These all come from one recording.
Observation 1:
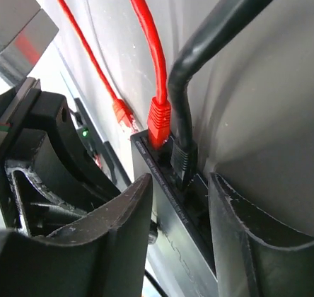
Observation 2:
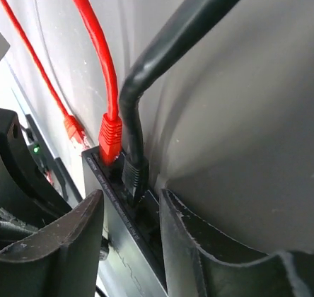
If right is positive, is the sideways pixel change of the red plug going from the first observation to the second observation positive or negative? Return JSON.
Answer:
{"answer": "negative"}
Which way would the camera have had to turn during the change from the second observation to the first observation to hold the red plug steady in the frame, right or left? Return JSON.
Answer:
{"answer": "right"}
